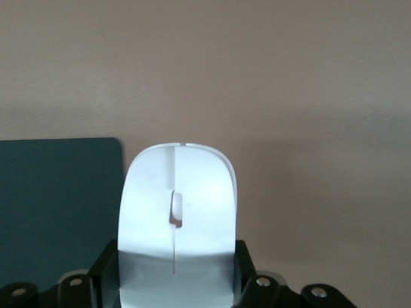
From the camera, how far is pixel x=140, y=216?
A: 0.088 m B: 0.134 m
B
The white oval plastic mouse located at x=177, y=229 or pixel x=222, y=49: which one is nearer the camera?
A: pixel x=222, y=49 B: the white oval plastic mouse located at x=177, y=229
B
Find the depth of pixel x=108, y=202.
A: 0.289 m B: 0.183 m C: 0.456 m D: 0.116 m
A
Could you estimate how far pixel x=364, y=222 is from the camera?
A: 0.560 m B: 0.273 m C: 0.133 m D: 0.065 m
B
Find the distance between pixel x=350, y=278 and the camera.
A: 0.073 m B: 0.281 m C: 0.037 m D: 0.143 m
B
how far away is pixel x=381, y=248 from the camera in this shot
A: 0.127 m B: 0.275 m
B
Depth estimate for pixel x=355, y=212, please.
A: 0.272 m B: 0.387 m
A
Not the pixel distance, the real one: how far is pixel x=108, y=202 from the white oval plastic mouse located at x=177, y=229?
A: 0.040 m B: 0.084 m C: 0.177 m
C
